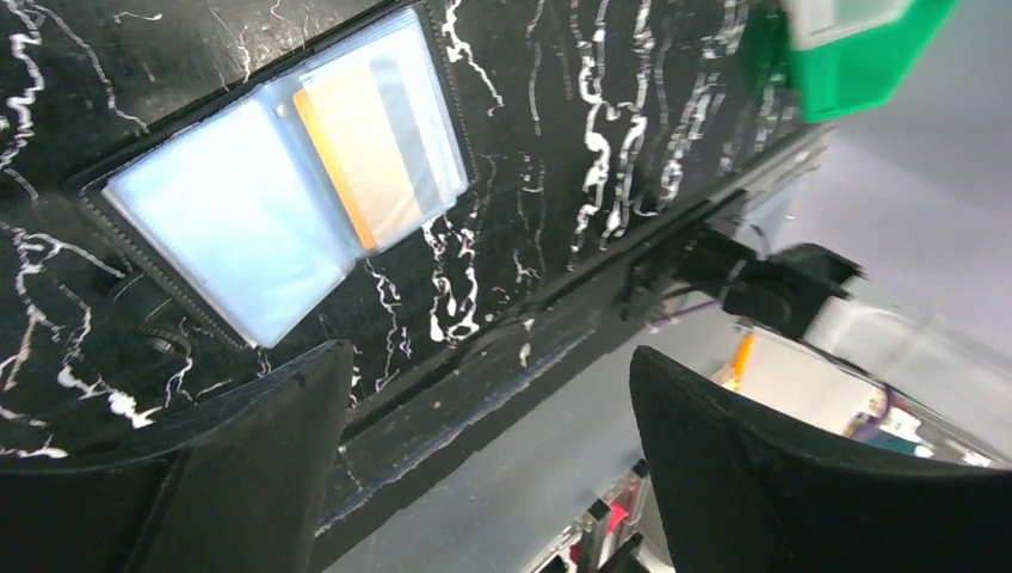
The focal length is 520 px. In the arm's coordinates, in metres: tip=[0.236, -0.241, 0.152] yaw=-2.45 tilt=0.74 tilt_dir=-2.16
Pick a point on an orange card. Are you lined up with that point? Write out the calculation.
Orange card: pixel (358, 160)
Where the gripper would land if lowered vertically: (301, 196)
Gap right in the picture ≈ 0.029 m
Gap up in the picture ≈ 0.007 m
Picture right, in the arm's axes = (cos(yaw), sin(yaw)) = (cos(-2.45), sin(-2.45)) = (-0.770, -0.638)
Picture up, in the arm's axes = (-sin(yaw), cos(yaw)) = (0.638, -0.770)
Move = gap right × picture right + gap up × picture up = 0.029 × (-0.770, -0.638) + 0.007 × (0.638, -0.770) = (-0.018, -0.024) m
Goal = tip + move = (0.236, -0.241) + (-0.018, -0.024) = (0.218, -0.265) m
Length of the move = √((-0.018)² + (-0.024)²) = 0.030 m
Lined up (within 0.02 m)? 0.030 ≥ 0.02, so no
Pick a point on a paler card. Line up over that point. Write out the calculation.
Paler card: pixel (424, 114)
Where the gripper would land if lowered vertically: (301, 196)
Gap right in the picture ≈ 0.065 m
Gap up in the picture ≈ 0.020 m
Picture right, in the arm's axes = (cos(yaw), sin(yaw)) = (cos(-2.45), sin(-2.45)) = (-0.770, -0.638)
Picture up, in the arm's axes = (-sin(yaw), cos(yaw)) = (0.638, -0.770)
Move = gap right × picture right + gap up × picture up = 0.065 × (-0.770, -0.638) + 0.020 × (0.638, -0.770) = (-0.037, -0.057) m
Goal = tip + move = (0.236, -0.241) + (-0.037, -0.057) = (0.199, -0.298) m
Length of the move = √((-0.037)² + (-0.057)²) = 0.068 m
Lined up already (within 0.02 m)? 0.068 ≥ 0.02, so no
